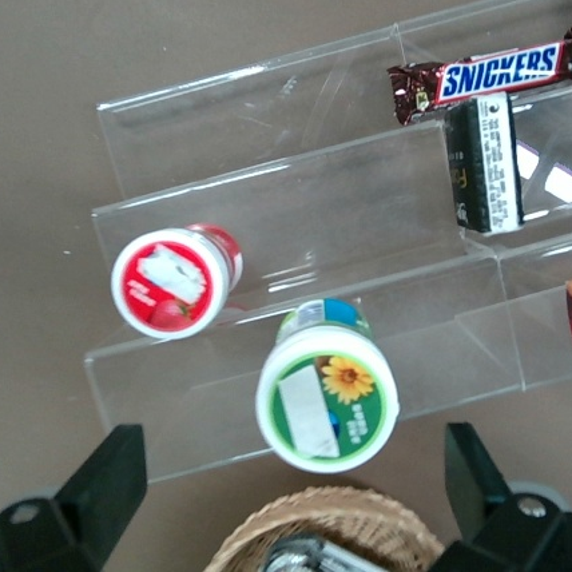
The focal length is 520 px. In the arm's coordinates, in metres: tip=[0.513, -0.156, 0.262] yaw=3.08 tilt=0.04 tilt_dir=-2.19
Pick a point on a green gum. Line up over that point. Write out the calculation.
Green gum: pixel (328, 400)
Where the gripper would land: (302, 383)
Offset right in the image ≈ 0.009 m
Offset up in the image ≈ -0.007 m
Image right, in the arm's axes = (cos(yaw), sin(yaw)) = (cos(3.08), sin(3.08)) = (-0.998, 0.062)
Image up, in the arm's axes = (-sin(yaw), cos(yaw)) = (-0.062, -0.998)
Move = offset right * image right + offset up * image up = 0.009 * (-0.998, 0.062) + (-0.007) * (-0.062, -0.998) = (-0.009, 0.008) m
New position = tip + move = (0.513, -0.156) + (-0.009, 0.008) = (0.504, -0.148) m
Length of the move = sqrt((-0.009)^2 + 0.008^2) = 0.012 m
Lined up before the move (within 0.02 m)? 0.012 < 0.02, so yes
